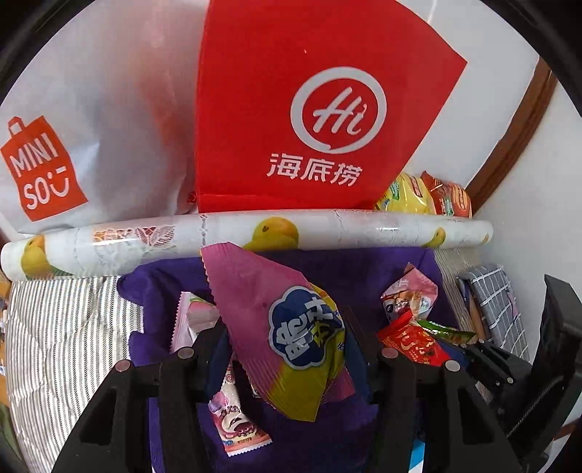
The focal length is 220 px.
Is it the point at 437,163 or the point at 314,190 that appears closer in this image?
the point at 314,190

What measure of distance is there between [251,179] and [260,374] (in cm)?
16.4

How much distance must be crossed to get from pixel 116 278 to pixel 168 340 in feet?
0.323

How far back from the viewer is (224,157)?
0.557ft

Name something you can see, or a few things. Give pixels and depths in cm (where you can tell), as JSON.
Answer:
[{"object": "blue cloud logo", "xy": [287, 328], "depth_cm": 9.5}, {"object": "purple towel", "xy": [302, 448]}]

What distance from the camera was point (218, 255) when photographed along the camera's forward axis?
10.6 cm

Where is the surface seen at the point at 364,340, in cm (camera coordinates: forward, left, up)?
(8.4, -3.2, -3.7)

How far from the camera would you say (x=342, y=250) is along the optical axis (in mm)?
224

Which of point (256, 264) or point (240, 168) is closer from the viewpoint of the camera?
point (256, 264)

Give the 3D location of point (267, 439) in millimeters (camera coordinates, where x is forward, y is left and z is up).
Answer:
(132, 15, -149)

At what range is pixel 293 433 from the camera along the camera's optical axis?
0.142m

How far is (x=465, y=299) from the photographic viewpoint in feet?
0.936

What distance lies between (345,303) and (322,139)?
6.43 inches

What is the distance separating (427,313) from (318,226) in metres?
0.145

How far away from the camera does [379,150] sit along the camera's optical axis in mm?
190

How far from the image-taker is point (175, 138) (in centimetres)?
17.0

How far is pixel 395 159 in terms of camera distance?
0.671ft

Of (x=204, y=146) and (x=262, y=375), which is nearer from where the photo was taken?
(x=262, y=375)
